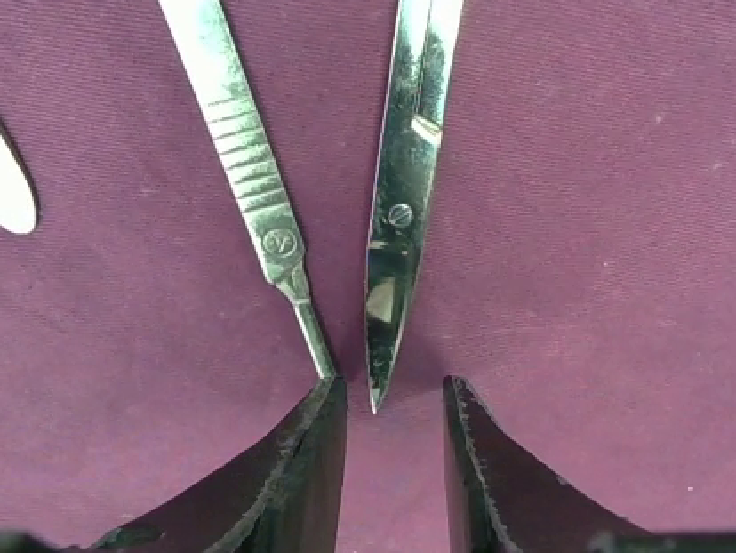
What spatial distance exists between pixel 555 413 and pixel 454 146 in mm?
75

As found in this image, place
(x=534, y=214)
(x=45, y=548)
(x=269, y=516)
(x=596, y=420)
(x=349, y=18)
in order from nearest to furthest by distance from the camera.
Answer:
(x=45, y=548) → (x=269, y=516) → (x=349, y=18) → (x=534, y=214) → (x=596, y=420)

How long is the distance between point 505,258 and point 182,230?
0.207 ft

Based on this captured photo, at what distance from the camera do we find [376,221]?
13.3 cm

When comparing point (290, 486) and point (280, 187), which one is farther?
point (280, 187)

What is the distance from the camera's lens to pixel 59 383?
0.153 metres

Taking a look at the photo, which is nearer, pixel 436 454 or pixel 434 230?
pixel 434 230

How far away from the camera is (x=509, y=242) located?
137 millimetres

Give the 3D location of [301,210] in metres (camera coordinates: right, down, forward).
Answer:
(-0.012, -0.012, 0.133)

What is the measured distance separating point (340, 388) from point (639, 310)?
67 mm

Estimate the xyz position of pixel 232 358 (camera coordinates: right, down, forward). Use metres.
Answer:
(-0.029, 0.017, 0.151)

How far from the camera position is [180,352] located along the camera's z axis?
0.150 metres

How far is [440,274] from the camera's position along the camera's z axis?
0.462 ft

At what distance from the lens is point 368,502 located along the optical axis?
0.586 feet

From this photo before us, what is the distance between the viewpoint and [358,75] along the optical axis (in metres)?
0.118

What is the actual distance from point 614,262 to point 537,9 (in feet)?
0.180

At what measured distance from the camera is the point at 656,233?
137 mm

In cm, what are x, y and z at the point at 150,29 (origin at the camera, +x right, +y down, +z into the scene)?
(-3.4, -3.9, 11.3)

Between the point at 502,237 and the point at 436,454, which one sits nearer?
the point at 502,237

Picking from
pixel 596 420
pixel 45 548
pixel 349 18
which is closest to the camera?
pixel 45 548

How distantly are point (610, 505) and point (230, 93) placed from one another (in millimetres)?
145

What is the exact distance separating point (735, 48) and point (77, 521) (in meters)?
0.180

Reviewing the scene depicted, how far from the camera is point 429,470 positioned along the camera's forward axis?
6.81 inches
